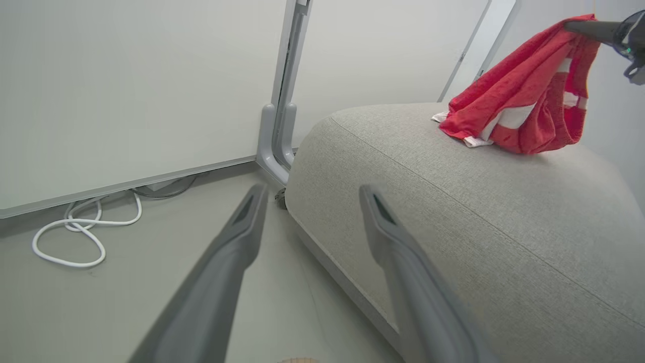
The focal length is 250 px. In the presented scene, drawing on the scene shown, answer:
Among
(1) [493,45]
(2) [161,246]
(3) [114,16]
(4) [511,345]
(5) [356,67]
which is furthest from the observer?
(1) [493,45]

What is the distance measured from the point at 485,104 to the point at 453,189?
0.166 m

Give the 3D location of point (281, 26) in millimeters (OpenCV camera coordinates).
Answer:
(-97, -349, 580)

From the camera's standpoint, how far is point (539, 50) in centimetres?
33.8

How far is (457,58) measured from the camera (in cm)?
129.8

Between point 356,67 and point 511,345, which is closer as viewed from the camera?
point 511,345

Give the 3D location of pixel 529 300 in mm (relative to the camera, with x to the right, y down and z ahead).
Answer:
(213, 131, 243)

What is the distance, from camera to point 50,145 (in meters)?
0.409

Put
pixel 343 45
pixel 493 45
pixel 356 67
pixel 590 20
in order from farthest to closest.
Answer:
pixel 493 45 > pixel 356 67 > pixel 343 45 > pixel 590 20

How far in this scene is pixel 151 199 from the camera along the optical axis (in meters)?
0.614

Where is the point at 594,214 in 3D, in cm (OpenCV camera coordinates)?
(35.7, 5.3, 30.5)

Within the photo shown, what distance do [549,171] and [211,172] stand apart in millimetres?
800

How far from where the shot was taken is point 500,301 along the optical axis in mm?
259

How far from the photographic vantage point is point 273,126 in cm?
73.7

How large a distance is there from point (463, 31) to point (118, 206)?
1523 mm

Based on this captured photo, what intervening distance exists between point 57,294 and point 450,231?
63.4cm

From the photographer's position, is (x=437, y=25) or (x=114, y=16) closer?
(x=114, y=16)

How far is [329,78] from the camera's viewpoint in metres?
0.779

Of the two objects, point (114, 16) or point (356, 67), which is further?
point (356, 67)

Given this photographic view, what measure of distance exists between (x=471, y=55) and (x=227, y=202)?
1.422 meters

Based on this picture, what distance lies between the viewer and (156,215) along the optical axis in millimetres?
581

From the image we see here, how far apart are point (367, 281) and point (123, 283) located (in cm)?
44.5

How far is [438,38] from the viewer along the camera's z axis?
105.4cm
